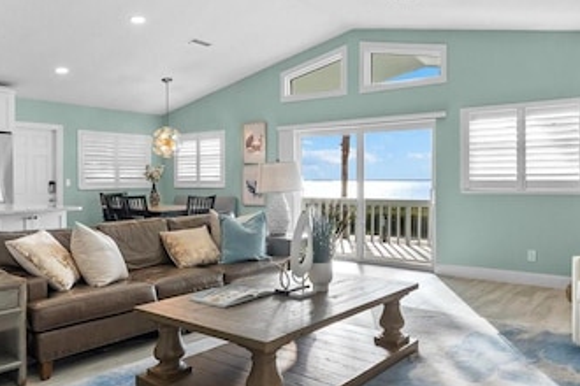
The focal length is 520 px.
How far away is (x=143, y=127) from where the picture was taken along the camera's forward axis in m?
9.64

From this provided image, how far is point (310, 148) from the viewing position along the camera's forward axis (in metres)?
7.54

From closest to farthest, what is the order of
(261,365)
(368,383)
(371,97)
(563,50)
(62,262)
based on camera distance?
(261,365) < (368,383) < (62,262) < (563,50) < (371,97)

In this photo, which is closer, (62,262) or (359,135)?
(62,262)

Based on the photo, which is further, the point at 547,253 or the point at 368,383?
the point at 547,253

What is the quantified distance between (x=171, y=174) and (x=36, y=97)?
8.23 ft

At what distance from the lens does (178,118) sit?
946 cm

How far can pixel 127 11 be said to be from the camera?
5.45 m

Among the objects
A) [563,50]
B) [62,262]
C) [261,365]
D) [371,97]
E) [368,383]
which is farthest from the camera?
[371,97]

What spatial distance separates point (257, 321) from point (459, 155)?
4.10 meters

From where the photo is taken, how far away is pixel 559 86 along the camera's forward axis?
5125 mm

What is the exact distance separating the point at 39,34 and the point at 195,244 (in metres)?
3.14

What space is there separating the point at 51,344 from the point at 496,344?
2.81 m

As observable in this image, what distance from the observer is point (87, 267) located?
361 cm

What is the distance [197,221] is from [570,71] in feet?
13.0

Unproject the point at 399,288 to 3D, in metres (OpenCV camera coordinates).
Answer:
(0.70, 0.60, 3.23)

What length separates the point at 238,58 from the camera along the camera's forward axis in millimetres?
7373

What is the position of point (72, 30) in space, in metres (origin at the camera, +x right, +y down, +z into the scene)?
(-2.32, -1.75, 5.78)

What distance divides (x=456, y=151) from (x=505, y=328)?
262 centimetres

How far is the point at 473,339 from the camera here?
3.60 meters

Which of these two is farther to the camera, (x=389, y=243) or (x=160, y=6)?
(x=389, y=243)

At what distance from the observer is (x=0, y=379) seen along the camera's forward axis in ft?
10.4

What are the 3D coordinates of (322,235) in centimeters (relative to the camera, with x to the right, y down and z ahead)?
(20, 26, 308)
